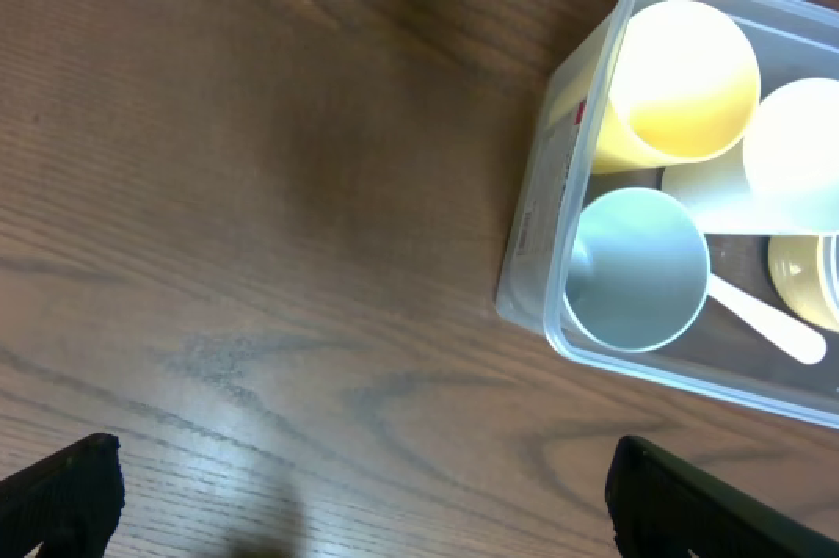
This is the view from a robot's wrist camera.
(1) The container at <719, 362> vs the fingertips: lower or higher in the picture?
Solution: higher
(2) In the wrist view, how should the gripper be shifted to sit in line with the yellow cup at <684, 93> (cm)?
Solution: right by 16.9 cm; up by 4.6 cm
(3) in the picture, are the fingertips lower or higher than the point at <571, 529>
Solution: higher
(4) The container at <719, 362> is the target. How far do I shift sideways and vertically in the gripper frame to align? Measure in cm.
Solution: right by 23.8 cm; down by 12.2 cm
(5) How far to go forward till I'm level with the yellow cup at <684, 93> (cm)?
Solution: 20.7 cm
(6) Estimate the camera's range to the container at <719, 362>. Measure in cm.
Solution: 33.3 cm
